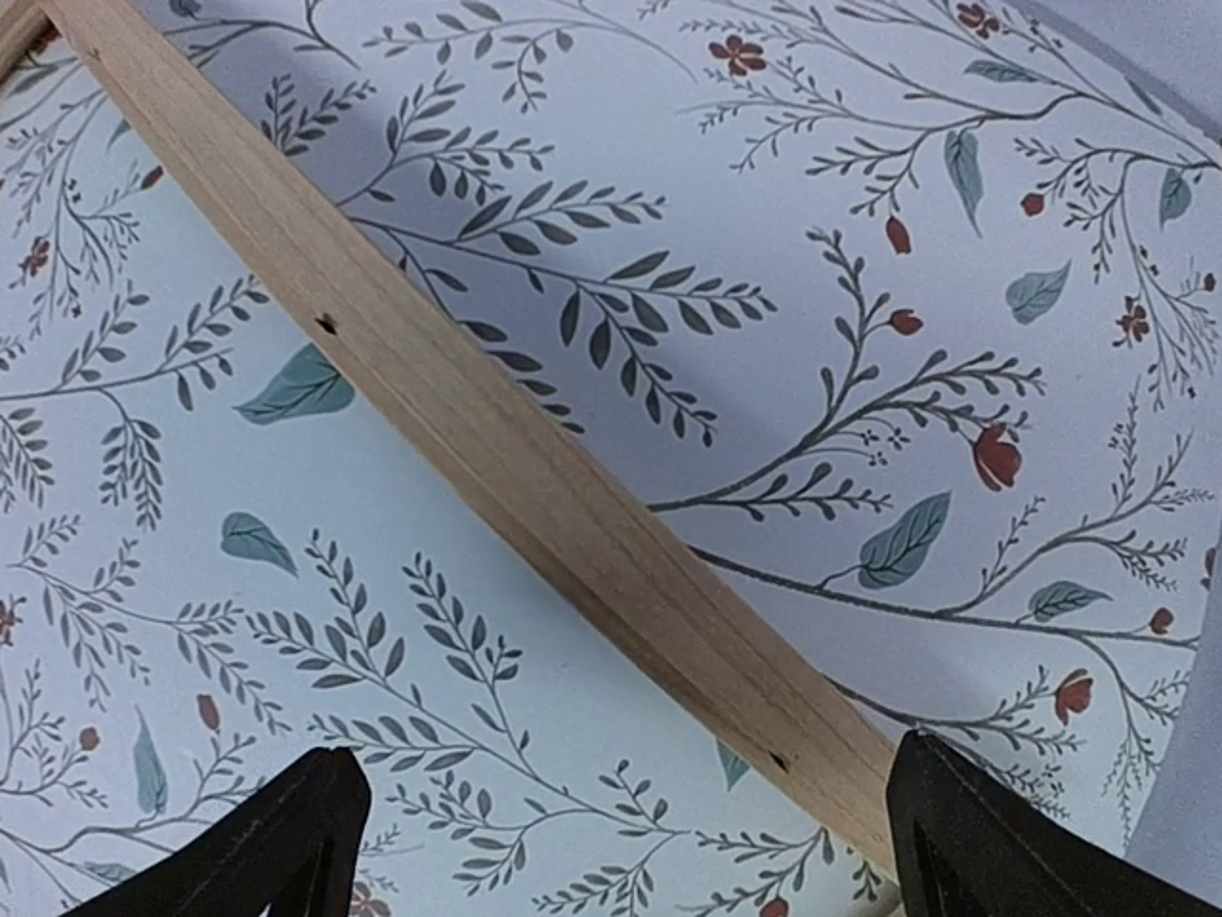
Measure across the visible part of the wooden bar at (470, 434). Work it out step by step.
True size ≈ 2.2 cm
Opposite edges: (438, 469), (517, 386)
Size in the image = √((517 − 438)² + (469 − 386)²) = 115 px
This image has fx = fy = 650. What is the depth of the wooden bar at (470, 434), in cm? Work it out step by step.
Depth = focal length × true size ÷ size in the image = 650 × 2.2 ÷ 115 = 12.4 cm
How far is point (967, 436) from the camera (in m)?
0.15
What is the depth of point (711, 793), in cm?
13.9
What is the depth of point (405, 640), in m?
0.14
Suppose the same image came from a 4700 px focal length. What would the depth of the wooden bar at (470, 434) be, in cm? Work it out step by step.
Depth = focal length × true size ÷ size in the image = 4700 × 2.2 ÷ 115 = 89.9 cm
